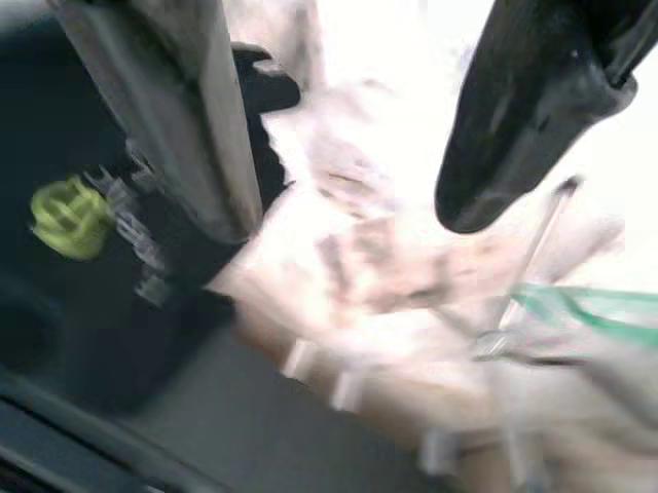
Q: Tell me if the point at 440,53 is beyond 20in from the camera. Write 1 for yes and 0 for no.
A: 1
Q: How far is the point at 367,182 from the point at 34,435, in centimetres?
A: It comes to 90.8cm.
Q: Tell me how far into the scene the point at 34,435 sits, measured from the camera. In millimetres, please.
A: Estimated at 867mm.
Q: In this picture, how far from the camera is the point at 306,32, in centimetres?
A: The depth is 77.7cm.
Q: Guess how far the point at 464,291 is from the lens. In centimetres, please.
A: 104.8cm, roughly.
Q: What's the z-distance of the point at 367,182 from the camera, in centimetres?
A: About 93.0cm.
